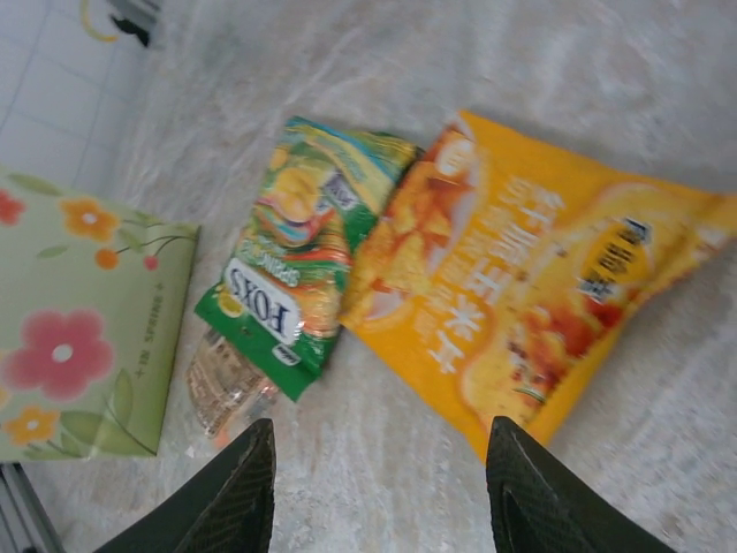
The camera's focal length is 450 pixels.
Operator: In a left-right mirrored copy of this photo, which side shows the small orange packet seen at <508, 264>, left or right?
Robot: left
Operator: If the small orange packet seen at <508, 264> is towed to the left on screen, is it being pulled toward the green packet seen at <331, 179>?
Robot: yes
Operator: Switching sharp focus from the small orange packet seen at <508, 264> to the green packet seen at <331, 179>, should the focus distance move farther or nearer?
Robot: farther
